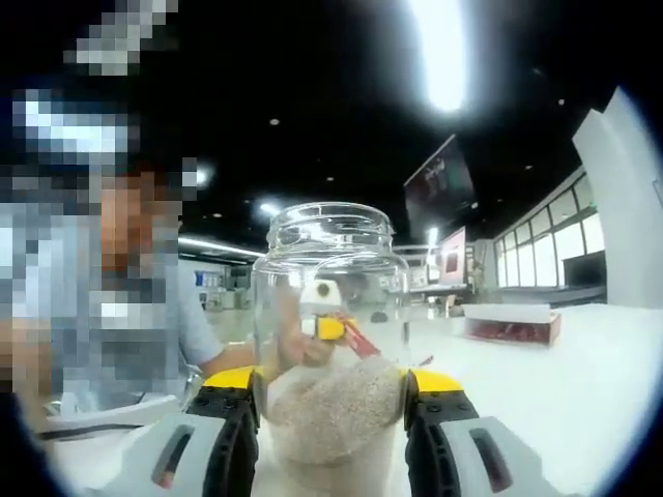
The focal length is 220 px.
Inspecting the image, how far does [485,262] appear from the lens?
196.20 inches

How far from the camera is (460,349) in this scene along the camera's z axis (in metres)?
0.38

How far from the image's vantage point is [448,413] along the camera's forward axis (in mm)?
61

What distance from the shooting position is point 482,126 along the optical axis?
166.7cm

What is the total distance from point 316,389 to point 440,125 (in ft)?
8.97

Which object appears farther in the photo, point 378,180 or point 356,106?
point 378,180

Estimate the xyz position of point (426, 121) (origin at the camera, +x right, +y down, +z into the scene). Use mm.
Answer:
(1043, -1636, 1839)

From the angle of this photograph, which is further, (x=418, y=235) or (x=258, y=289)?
(x=418, y=235)

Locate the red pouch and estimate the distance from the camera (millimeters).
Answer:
[357, 339], 78 millimeters

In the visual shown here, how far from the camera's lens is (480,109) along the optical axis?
1.43 m

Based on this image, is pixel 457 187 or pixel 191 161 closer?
pixel 457 187

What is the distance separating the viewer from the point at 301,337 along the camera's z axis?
0.255 feet

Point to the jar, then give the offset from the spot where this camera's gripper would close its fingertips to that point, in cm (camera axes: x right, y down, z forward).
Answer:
[329, 330], offset (-1.2, -3.3, -5.0)

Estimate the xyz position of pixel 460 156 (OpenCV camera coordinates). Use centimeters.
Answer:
(52.9, -46.5, 69.8)

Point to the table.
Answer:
[559, 393]

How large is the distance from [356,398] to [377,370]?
0.01 m

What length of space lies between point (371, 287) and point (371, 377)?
3.6 centimetres

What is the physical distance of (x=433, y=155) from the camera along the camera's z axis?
2.911 ft

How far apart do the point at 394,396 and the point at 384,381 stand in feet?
0.04

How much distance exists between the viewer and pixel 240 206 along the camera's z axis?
3.83 m
